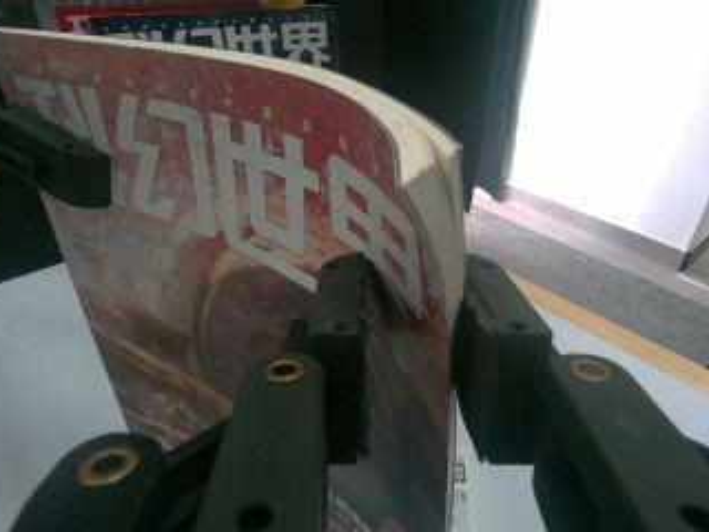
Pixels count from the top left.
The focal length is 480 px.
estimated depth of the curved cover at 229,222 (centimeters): 14.4
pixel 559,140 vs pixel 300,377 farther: pixel 559,140
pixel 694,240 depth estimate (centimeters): 160.0
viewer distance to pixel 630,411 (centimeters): 5.8
